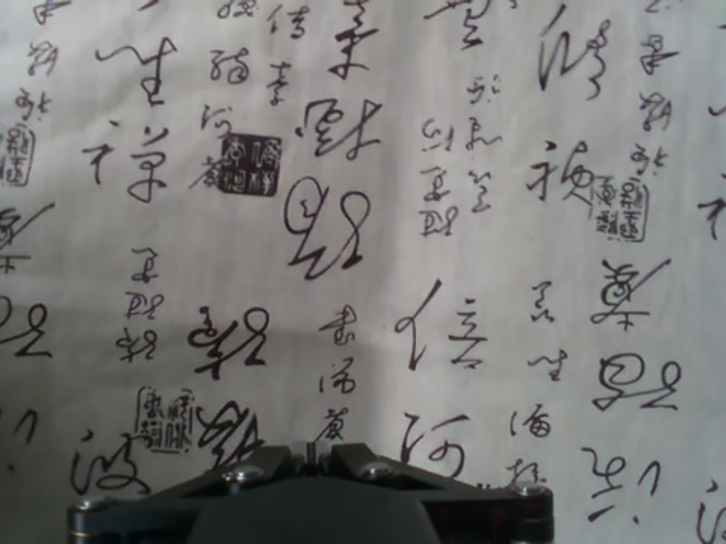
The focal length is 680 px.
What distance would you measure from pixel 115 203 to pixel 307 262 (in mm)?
100

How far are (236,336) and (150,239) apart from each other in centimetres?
6.5

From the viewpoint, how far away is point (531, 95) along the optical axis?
1.142 ft

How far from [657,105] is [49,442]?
1.130 ft

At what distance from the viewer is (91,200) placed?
33.4 centimetres

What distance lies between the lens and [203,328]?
334 millimetres

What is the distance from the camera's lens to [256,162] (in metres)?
0.339

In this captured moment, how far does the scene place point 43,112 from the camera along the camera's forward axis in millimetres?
334

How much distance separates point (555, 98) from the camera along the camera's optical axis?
34.9 cm

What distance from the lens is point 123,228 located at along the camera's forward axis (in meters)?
0.334

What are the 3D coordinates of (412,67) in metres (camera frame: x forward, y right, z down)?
(0.345, 0.025, -0.103)

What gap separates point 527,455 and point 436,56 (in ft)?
0.667

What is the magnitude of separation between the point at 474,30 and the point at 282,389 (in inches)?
8.02

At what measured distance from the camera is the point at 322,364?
0.338 metres

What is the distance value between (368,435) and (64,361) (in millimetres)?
154

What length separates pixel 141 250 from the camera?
33.5 centimetres

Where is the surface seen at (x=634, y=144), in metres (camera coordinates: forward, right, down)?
(0.350, 0.135, -0.064)

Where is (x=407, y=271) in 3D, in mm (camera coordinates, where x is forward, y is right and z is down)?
(342, 22, 0)
